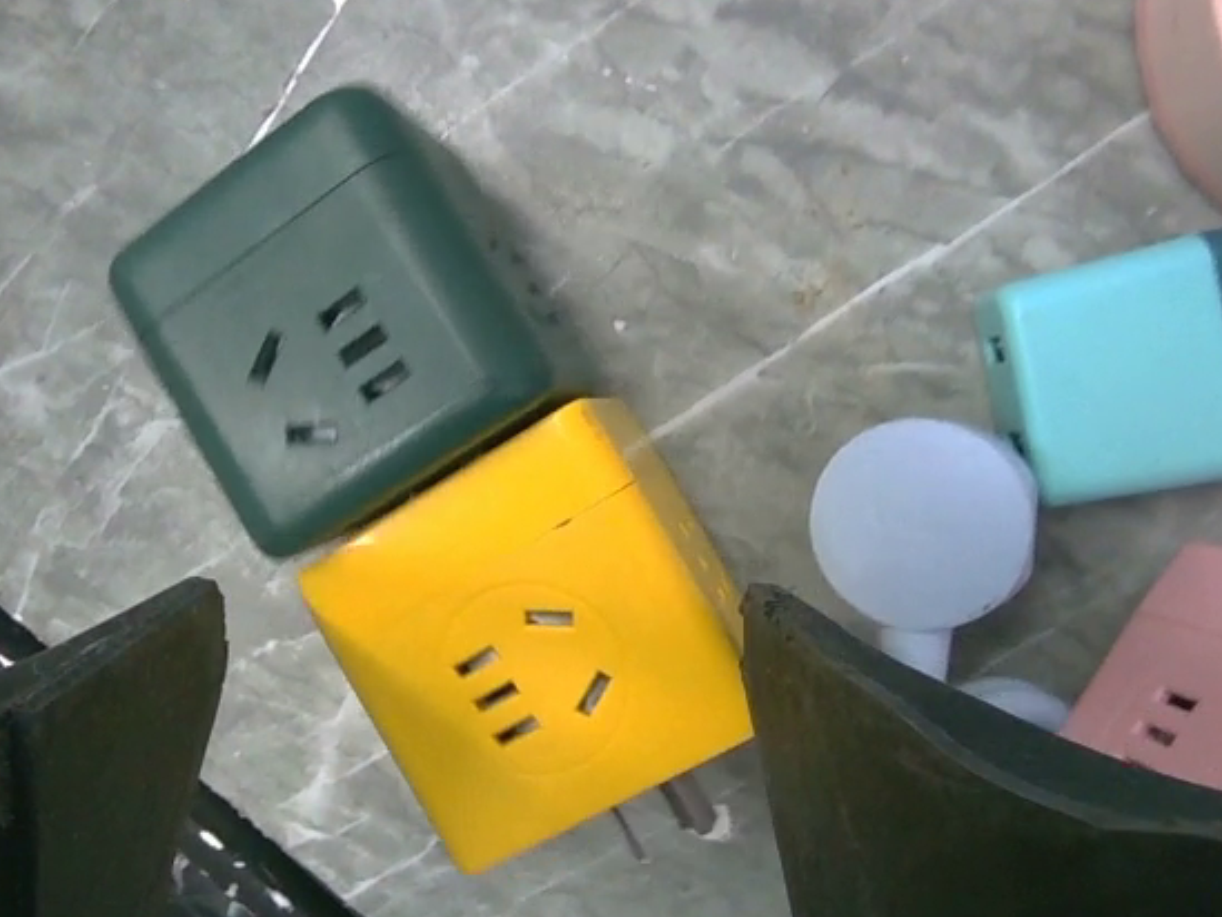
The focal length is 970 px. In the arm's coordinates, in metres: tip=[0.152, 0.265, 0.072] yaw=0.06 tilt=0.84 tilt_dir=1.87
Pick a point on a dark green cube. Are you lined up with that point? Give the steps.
Dark green cube: pixel (357, 343)
Where the gripper would land if lowered vertically: (480, 598)
Offset right in the picture ≈ -0.018 m
Offset up in the picture ≈ 0.039 m
Picture right, in the arm's axes = (cos(yaw), sin(yaw)) = (cos(0.06), sin(0.06)) = (0.998, 0.060)
Picture up, in the arm's axes = (-sin(yaw), cos(yaw)) = (-0.060, 0.998)
Move = offset right × picture right + offset up × picture up = -0.018 × (0.998, 0.060) + 0.039 × (-0.060, 0.998) = (-0.020, 0.038) m
Target = tip + move = (0.152, 0.265) + (-0.020, 0.038) = (0.132, 0.303) m
Length of the move = √((-0.020)² + 0.038²) = 0.043 m
Lined up (within 0.02 m)? 0.043 ≥ 0.02, so no
